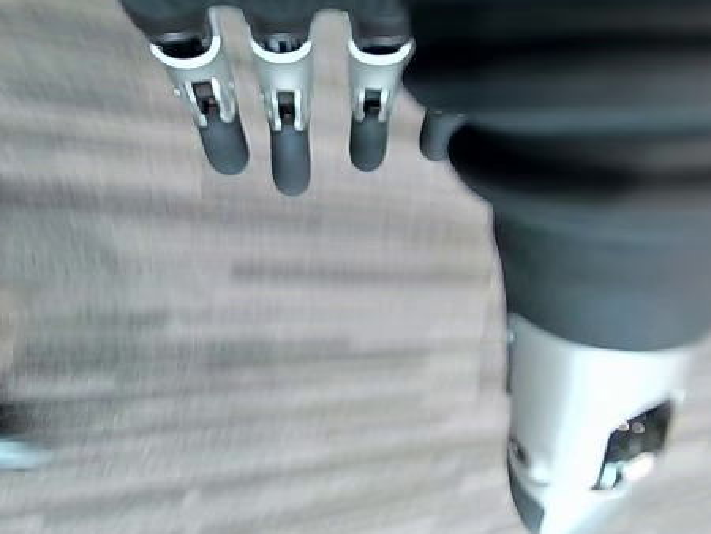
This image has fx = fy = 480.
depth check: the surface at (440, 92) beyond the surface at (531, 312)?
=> No.
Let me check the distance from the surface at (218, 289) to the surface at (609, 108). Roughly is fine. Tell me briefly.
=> Somewhere around 23 inches.
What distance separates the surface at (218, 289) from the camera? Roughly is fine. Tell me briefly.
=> Maybe 24 inches.
